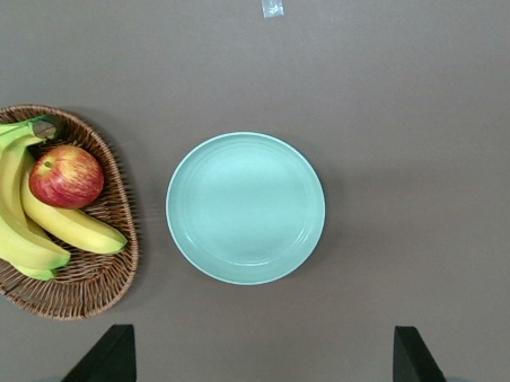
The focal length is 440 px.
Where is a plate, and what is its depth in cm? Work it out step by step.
Position in the image: (244, 207)
Edges: (166, 208), (325, 208)
Span in pixels = 325 - 166 = 159 px
Actual span: about 19.8 cm
Distance from the camera = focal length * actual span / span in pixels = 440 * 19.8 / 159 = 54.8 cm
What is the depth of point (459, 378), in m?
0.612
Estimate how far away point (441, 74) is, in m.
0.531
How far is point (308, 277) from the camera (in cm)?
58.5
